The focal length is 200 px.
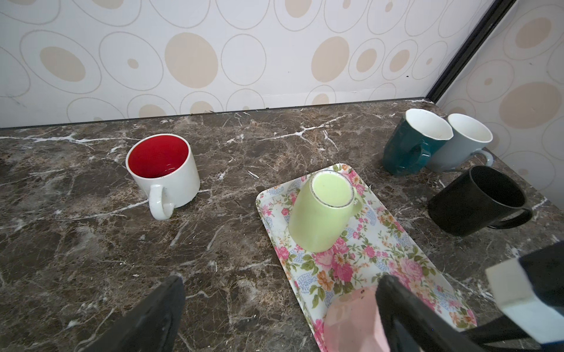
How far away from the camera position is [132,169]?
0.891 feet

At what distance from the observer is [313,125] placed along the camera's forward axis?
0.50 meters

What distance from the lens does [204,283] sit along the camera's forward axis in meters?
0.27

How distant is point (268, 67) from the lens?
1.575ft

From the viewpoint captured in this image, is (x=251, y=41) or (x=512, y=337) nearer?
(x=512, y=337)

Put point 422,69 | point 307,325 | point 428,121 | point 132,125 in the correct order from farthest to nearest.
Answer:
1. point 422,69
2. point 132,125
3. point 428,121
4. point 307,325

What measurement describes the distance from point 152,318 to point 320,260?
26.0 cm

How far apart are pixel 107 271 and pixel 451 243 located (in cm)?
53.8

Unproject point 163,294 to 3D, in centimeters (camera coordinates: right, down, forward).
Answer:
(-4.8, 4.6, 8.1)

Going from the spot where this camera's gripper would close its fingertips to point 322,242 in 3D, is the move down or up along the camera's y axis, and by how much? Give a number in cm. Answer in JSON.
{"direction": "down", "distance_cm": 3.9}

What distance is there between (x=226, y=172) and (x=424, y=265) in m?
0.36

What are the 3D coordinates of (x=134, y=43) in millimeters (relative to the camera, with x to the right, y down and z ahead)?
(-275, -234, 373)

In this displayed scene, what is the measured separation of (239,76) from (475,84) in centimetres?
69.3

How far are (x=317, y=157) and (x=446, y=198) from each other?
24.0cm

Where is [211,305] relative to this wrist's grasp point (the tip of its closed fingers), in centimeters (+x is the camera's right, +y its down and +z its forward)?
(-8.7, 10.7, 15.8)

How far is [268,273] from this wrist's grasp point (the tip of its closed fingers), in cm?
20.6

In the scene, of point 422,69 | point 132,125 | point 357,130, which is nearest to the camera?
point 132,125

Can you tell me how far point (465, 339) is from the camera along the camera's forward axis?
0.06m

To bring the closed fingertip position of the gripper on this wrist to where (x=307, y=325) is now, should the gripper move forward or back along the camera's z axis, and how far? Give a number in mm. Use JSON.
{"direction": "forward", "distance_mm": 157}

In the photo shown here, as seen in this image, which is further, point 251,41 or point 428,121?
point 251,41

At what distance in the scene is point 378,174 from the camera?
0.42 metres

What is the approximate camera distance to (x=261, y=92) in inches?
20.55

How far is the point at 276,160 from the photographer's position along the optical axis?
0.41m

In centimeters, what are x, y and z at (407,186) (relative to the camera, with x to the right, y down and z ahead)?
(26.8, 2.2, 41.3)

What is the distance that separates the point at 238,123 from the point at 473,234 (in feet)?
1.70

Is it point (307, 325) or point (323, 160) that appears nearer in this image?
point (307, 325)

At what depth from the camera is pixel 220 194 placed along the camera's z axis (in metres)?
0.35
